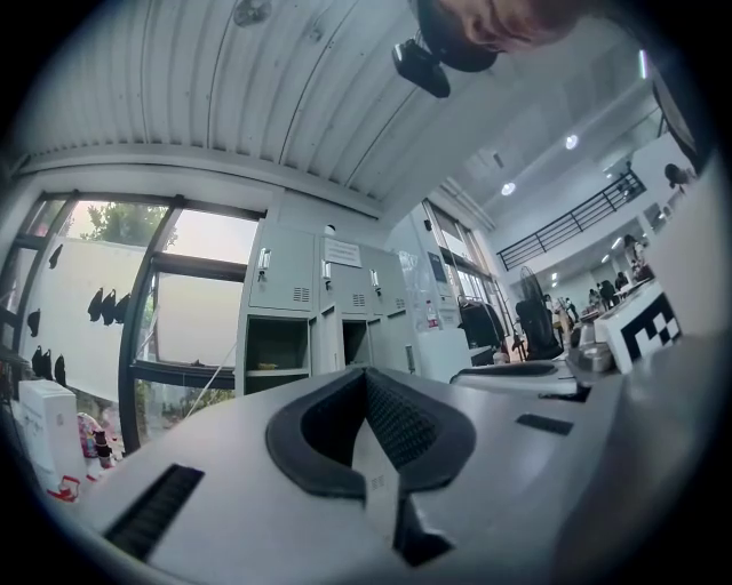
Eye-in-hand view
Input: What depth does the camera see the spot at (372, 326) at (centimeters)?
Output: The depth is 83.3 centimeters.
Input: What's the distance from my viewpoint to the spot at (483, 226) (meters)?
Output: Estimated at 5.439 meters.
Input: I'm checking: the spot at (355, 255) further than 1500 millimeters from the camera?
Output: no
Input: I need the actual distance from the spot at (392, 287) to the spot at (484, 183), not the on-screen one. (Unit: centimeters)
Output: They're about 531.2 centimeters apart.
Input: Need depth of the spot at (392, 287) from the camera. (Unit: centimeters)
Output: 104.2 centimeters.
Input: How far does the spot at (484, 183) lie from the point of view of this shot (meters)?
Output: 3.927 meters, roughly.
